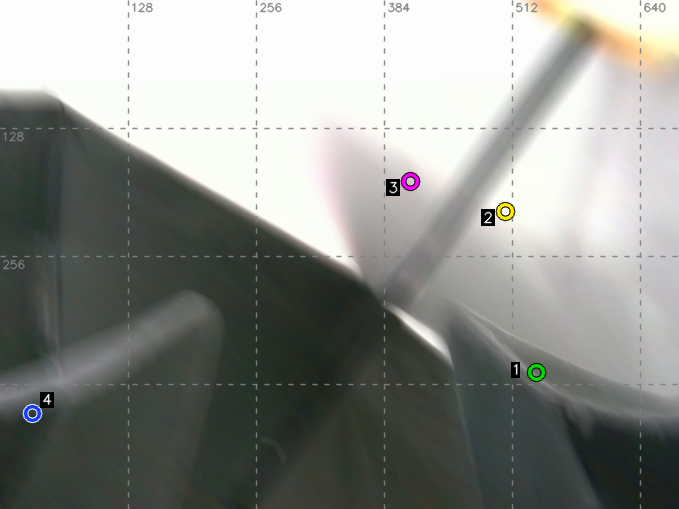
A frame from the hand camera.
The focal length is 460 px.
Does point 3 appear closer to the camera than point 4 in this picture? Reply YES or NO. NO
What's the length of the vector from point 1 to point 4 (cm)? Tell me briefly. Around 8.4 centimetres, point to point.
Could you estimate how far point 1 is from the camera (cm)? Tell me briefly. It's about 8.6 centimetres away.
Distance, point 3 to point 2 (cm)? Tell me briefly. Roughly 8.4 centimetres.
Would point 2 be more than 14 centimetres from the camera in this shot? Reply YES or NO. YES
